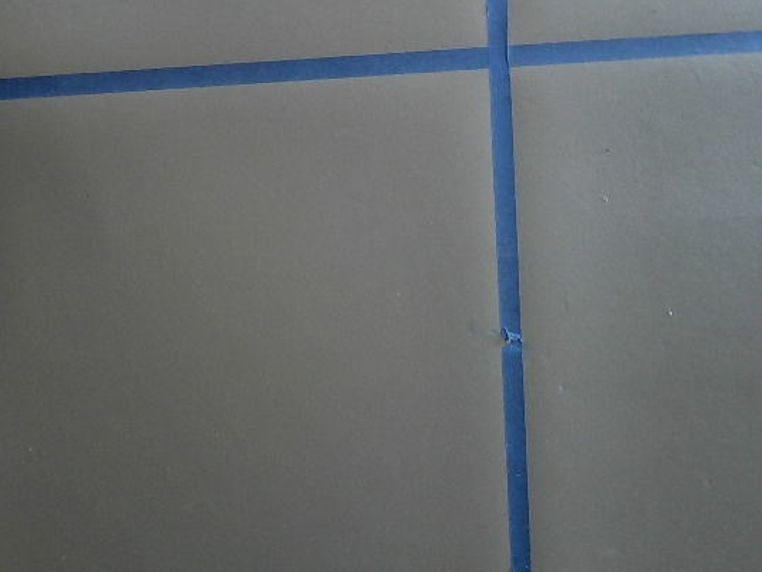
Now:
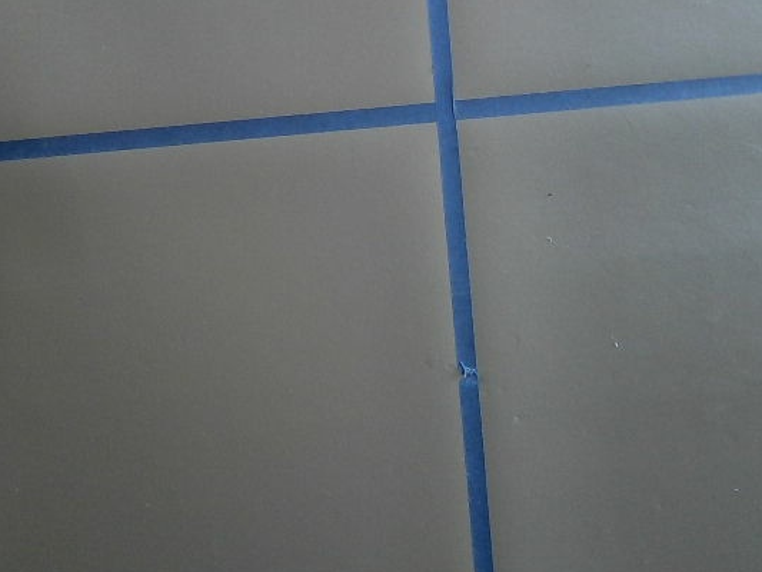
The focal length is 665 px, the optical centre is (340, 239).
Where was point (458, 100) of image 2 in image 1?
[512, 46]
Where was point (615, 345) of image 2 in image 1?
[669, 313]
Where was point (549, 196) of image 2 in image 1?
[606, 152]
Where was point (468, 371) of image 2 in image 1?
[512, 337]
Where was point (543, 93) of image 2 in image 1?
[605, 40]
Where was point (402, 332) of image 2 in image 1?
[443, 294]
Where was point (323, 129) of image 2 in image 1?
[366, 73]
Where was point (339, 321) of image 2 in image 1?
[376, 280]
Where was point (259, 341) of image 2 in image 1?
[290, 299]
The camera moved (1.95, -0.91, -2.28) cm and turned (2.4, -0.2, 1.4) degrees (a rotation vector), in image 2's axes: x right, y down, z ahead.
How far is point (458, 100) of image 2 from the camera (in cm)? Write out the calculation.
Same point in image 1: (512, 46)
Lens distortion: small
Corrected for the turn = (512, 46) rotated by (-2.4, 0.2, -1.4) degrees = (508, 72)
Shift in x = 508 - 458 = 50 px
Pixels from centre = 508 - 340 = 168 px
Depth = (focal length * move right - pixels from centre * move ahead) / shift = (665 * 1.95 - 168 * (-2.28)) / 50 = (1296.75 - (-383.04)) / 50 = 1679.79 / 50 = 33.6 cm
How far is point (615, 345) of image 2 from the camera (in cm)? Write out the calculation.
Same point in image 1: (669, 313)
Lens distortion: small
Corrected for the turn = (669, 313) rotated by (-2.4, 0.2, -1.4) degrees = (676, 333)
Shift in x = 676 - 615 = 61 px
Pixels from centre = 676 - 340 = 336 px
Depth = (focal length * move right - pixels from centre * move ahead) / shift = (665 * 1.95 - 336 * (-2.28)) / 61 = (1296.75 - (-766.08)) / 61 = 2062.83 / 61 = 33.8 cm
